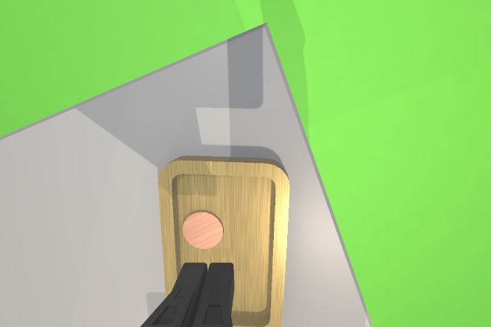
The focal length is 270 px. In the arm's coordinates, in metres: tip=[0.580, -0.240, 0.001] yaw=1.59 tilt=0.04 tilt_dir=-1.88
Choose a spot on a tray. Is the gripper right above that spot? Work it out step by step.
Tray: pixel (241, 229)
Where the gripper would land: (226, 225)
Error right in the picture ≈ 0.010 m
Error up in the picture ≈ -0.002 m
Picture right, in the arm's axes = (cos(yaw), sin(yaw)) = (cos(1.59), sin(1.59)) = (-0.019, 1.000)
Picture up, in the arm's axes = (-sin(yaw), cos(yaw)) = (-1.000, -0.019)
Move = error right × picture right + error up × picture up = 0.010 × (-0.019, 1.000) + (-0.002) × (-1.000, -0.019) = (0.002, 0.010) m
New position = tip + move = (0.580, -0.240) + (0.002, 0.010) = (0.582, -0.230) m
Distance to move = √(0.002² + 0.010²) = 0.010 m
Lined up (within 0.02 m)? 0.010 < 0.02, so yes
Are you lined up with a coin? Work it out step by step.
Coin: pixel (202, 230)
Where the gripper would land: (226, 225)
Error right in the picture ≈ -0.013 m
Error up in the picture ≈ -0.002 m
Picture right, in the arm's axes = (cos(yaw), sin(yaw)) = (cos(1.59), sin(1.59)) = (-0.019, 1.000)
Picture up, in the arm's axes = (-sin(yaw), cos(yaw)) = (-1.000, -0.019)
Move = error right × picture right + error up × picture up = -0.013 × (-0.019, 1.000) + (-0.002) × (-1.000, -0.019) = (0.002, -0.013) m
New position = tip + move = (0.580, -0.240) + (0.002, -0.013) = (0.582, -0.253) m
Distance to move = √(0.002² + (-0.013)²) = 0.013 m
Lined up (within 0.02 m)? 0.013 < 0.02, so yes
